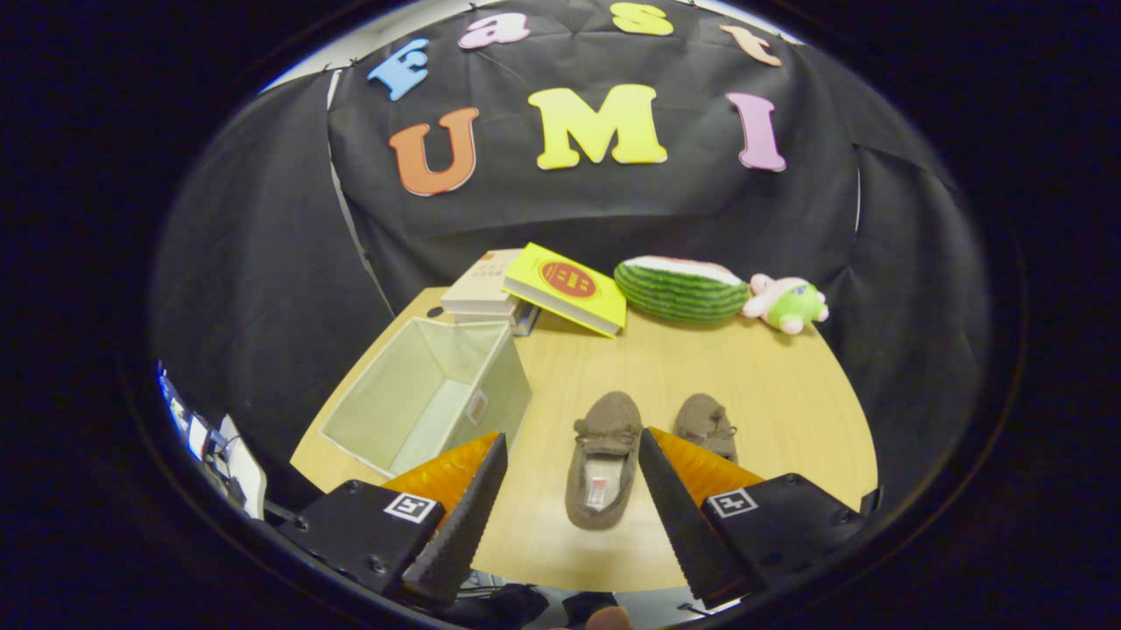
**Question:** Give the true size of the yellow book along its longest axis. Use cm.
**Answer:** about 26.5cm

**Question:** Which sits closer to the camera, the storage box or the yellow book, in this frame?
**Answer:** the storage box

**Question:** Camera-to-striped green plush range (cm)?
**Answer:** about 51.8cm

